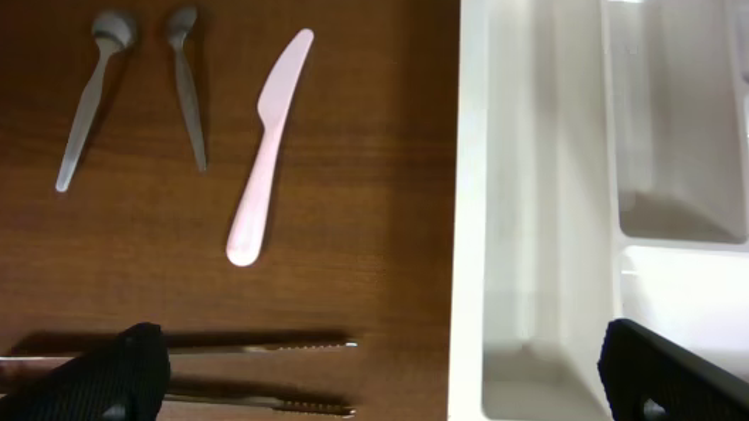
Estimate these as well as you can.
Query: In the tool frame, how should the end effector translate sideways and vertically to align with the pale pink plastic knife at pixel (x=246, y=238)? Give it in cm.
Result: Left 9.1 centimeters / down 9.1 centimeters.
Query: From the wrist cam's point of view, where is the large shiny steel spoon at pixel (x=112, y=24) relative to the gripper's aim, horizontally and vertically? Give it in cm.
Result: Left 19.5 centimeters / up 3.1 centimeters.
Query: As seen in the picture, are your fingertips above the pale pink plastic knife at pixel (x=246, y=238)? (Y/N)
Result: N.
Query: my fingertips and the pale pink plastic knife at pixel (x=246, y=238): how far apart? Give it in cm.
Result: 22.3 centimeters.
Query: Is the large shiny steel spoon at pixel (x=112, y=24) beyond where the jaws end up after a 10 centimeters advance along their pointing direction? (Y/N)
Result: Y.
